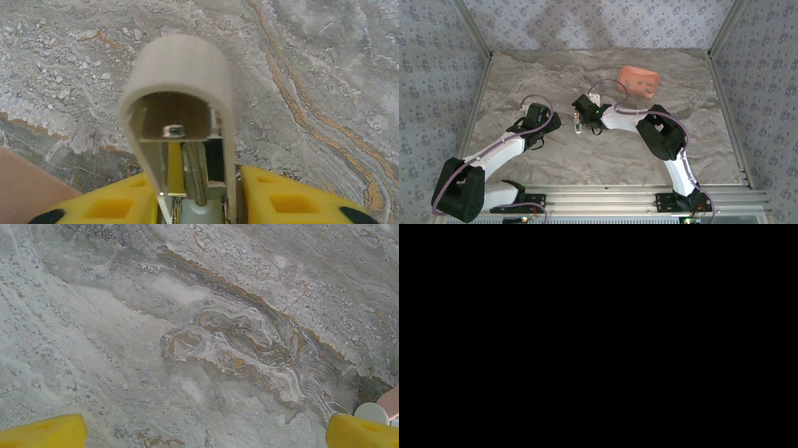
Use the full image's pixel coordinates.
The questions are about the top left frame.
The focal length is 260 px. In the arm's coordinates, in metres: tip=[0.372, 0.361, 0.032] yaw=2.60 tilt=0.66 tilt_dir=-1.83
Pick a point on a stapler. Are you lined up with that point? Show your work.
Stapler: pixel (178, 76)
Going straight down, the gripper lands at: (201, 181)
Offset right in the picture ~ 0.009 m, ignoring height (the point only appears left of the landing spot because of the viewpoint)
Offset up in the picture ~ 0.026 m
Picture right, in the arm's axes = (cos(yaw), sin(yaw)) = (cos(2.60), sin(2.60)) = (-0.857, 0.516)
Picture up, in the arm's axes = (-sin(yaw), cos(yaw)) = (-0.516, -0.857)
Move = offset right * picture right + offset up * picture up = 0.009 * (-0.857, 0.516) + 0.026 * (-0.516, -0.857) = (-0.021, -0.018) m
Goal = tip + move = (0.372, 0.361) + (-0.021, -0.018) = (0.351, 0.343) m
Distance to move = sqrt((-0.021)**2 + (-0.018)**2) = 0.028 m
Lined up (within 0.02 m)? 0.028 >= 0.02, so no
